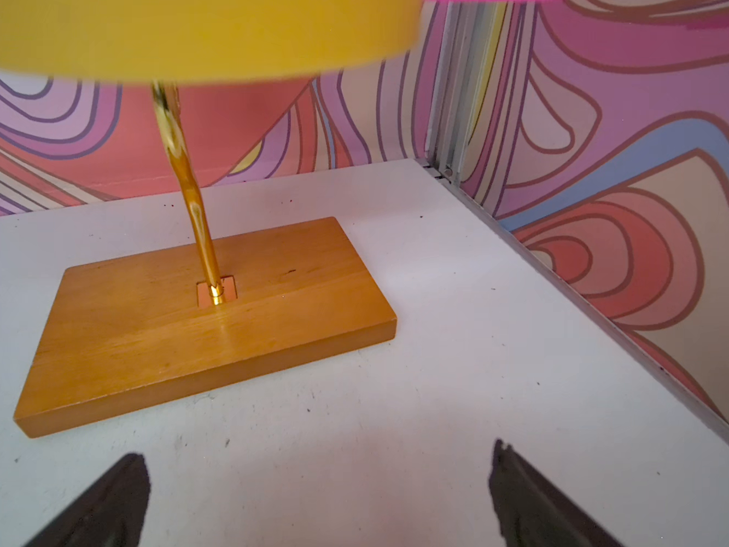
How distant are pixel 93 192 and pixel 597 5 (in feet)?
1.65

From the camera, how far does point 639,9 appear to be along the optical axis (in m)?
0.28

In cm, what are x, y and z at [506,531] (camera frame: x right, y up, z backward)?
(3.3, -5.8, -9.6)

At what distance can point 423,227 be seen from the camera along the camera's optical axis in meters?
0.34

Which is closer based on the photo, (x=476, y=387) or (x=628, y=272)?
(x=476, y=387)

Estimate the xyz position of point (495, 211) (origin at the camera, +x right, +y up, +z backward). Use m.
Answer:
(0.149, 0.068, -0.454)

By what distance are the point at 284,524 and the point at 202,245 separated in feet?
0.47

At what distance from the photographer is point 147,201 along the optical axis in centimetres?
36.2

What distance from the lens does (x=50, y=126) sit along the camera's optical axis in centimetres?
33.4

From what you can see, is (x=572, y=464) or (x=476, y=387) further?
(x=476, y=387)

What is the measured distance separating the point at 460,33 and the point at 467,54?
23 millimetres

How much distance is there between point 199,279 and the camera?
245 mm

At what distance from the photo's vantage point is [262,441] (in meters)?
0.19

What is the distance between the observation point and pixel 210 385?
0.665ft

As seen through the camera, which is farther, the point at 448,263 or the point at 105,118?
the point at 105,118

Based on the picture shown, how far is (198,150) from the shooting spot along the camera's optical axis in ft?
1.31

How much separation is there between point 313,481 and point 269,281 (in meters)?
0.12
